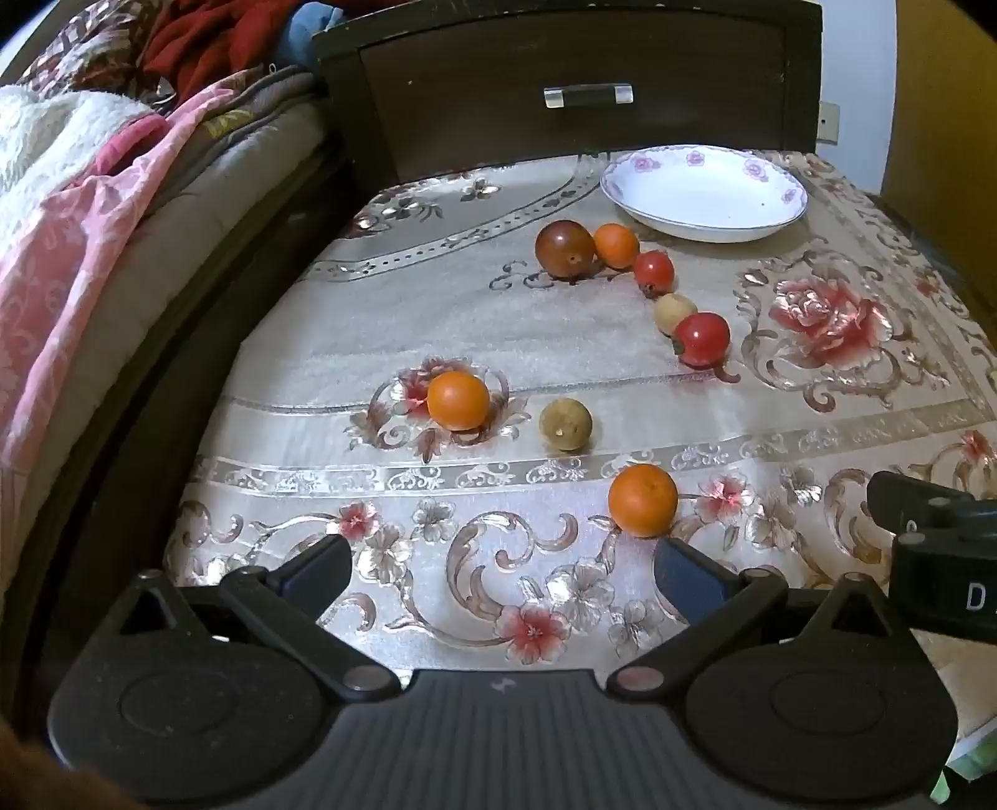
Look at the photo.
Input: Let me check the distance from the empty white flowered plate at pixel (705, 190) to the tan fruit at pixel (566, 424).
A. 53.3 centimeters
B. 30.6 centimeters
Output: B.
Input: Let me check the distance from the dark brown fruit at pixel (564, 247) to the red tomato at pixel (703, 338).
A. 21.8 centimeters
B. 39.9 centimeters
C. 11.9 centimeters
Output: C.
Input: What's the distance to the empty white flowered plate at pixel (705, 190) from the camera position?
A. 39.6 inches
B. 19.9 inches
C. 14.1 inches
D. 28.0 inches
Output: C.
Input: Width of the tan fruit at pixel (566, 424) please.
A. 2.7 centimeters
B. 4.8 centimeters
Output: A.
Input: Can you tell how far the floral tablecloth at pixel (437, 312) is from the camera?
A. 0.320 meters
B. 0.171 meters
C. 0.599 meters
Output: A.
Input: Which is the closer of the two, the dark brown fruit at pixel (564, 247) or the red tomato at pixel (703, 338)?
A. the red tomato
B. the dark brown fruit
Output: A.
